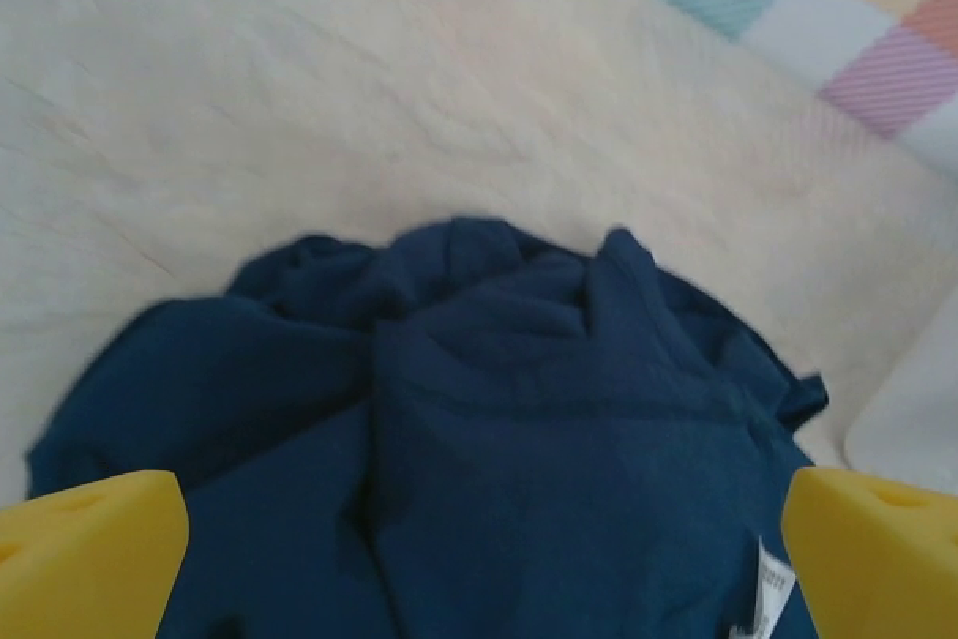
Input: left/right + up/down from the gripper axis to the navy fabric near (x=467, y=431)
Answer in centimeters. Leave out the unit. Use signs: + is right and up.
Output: [-0.4, -6.9]
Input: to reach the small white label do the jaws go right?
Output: Yes.
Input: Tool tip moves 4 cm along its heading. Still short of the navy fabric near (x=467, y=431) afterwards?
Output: Yes.
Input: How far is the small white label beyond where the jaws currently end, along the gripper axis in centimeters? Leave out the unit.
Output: 8.5
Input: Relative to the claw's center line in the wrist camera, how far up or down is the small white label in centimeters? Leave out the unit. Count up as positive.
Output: -13.1
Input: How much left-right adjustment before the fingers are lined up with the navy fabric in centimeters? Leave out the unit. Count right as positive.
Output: -0.4
